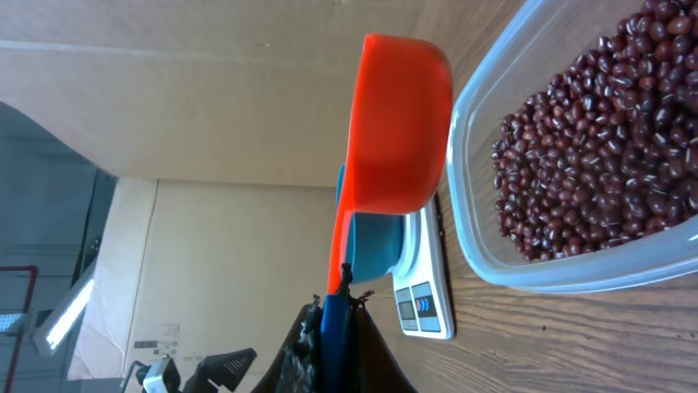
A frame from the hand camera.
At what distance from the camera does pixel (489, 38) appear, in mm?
321 millimeters
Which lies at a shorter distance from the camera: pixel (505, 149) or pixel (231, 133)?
pixel (505, 149)
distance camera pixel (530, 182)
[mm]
195 millimeters
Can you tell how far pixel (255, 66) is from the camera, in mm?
615 millimeters
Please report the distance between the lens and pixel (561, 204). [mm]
176 millimeters
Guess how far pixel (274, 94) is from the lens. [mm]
698 millimeters
